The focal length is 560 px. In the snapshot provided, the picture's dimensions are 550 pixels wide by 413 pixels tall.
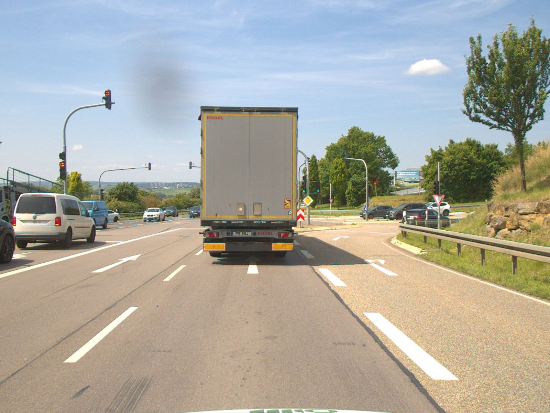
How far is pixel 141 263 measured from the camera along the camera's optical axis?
49.0 ft

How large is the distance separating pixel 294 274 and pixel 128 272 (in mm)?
3882

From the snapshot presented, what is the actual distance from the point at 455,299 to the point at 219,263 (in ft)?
22.2

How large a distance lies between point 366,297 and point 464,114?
12.2m

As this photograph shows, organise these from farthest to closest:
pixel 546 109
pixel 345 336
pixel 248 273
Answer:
pixel 546 109 → pixel 248 273 → pixel 345 336

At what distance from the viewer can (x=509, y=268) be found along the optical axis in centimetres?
1448

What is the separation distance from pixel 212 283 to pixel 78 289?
102 inches

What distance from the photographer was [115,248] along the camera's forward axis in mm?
19757

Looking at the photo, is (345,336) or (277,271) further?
(277,271)

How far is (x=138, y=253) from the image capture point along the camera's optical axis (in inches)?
708

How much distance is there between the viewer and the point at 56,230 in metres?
18.5

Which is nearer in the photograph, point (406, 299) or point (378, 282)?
point (406, 299)

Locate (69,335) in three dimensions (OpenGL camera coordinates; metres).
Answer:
(-2.45, -1.47, -6.59)

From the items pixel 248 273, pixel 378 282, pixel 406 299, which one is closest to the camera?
pixel 406 299

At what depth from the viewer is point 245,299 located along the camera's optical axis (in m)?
9.28

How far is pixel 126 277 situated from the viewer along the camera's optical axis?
1197 centimetres

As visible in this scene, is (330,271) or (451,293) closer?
(451,293)

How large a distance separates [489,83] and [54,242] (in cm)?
1626

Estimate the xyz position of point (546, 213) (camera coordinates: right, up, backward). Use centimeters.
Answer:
(810, -20, -1675)

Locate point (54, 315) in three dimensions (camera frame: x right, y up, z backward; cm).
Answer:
(-310, -147, -776)

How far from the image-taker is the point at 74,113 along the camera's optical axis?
2696 cm

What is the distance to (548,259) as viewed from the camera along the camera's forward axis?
1129cm

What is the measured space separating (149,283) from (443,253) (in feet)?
33.6
